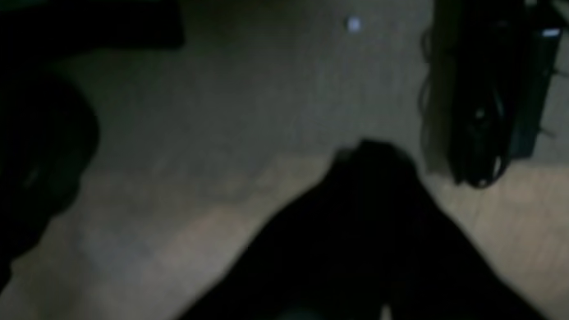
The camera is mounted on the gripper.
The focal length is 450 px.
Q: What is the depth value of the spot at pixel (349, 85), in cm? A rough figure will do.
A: Approx. 62 cm.
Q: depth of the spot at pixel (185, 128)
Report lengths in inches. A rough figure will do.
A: Approx. 28 in.
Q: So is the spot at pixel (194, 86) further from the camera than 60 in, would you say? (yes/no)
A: No.
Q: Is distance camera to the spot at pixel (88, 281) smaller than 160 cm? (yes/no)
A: Yes.
